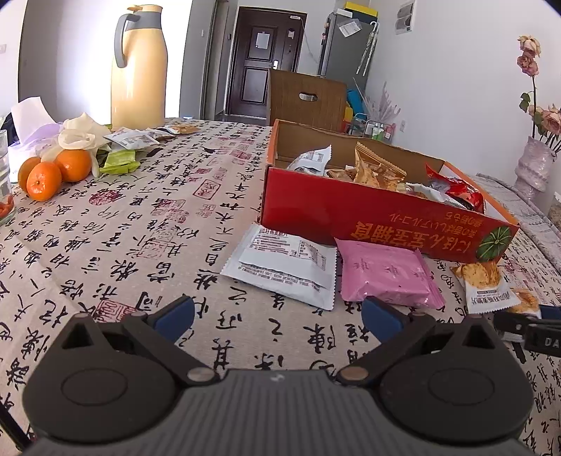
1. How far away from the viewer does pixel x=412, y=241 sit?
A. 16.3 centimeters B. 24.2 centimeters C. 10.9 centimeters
B.
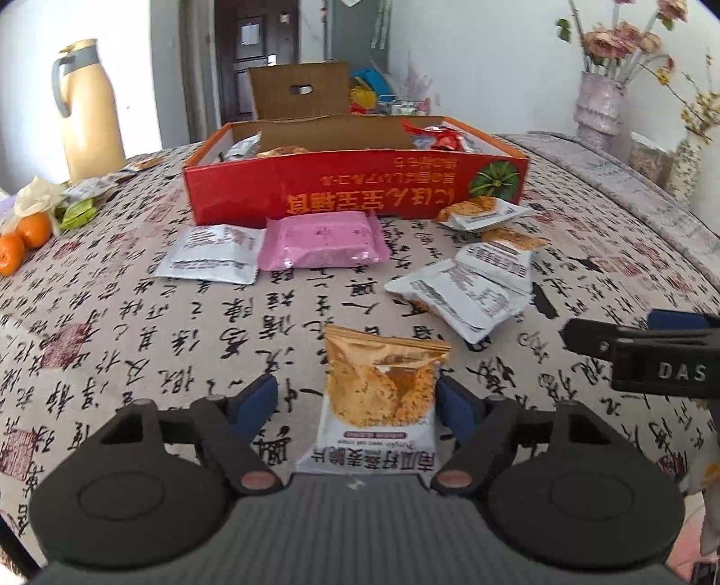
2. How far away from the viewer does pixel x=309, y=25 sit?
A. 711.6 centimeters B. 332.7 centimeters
B.
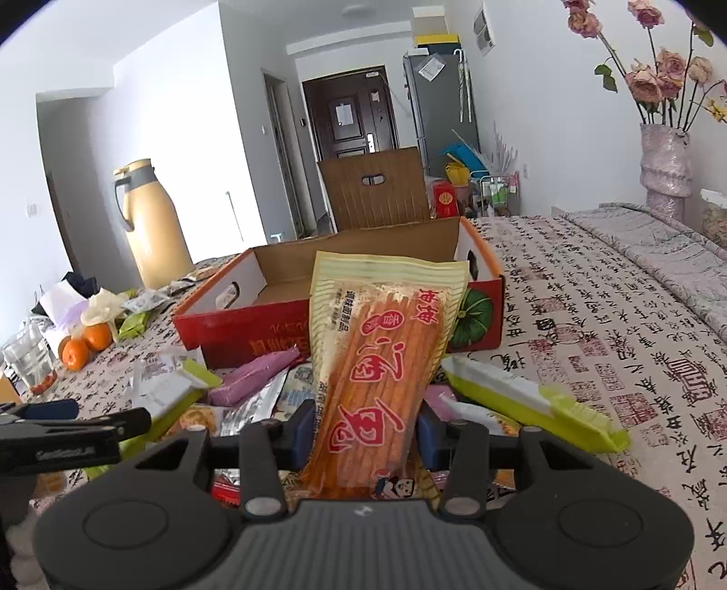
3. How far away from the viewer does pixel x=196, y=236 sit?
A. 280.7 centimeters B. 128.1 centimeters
A.
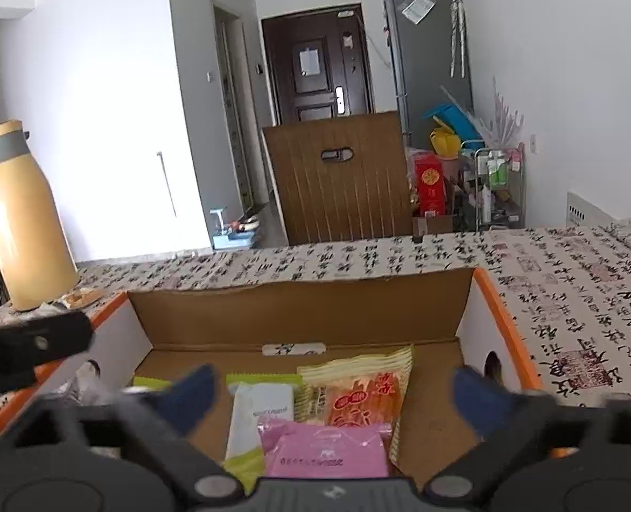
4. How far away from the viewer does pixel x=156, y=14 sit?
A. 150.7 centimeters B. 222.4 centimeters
B.
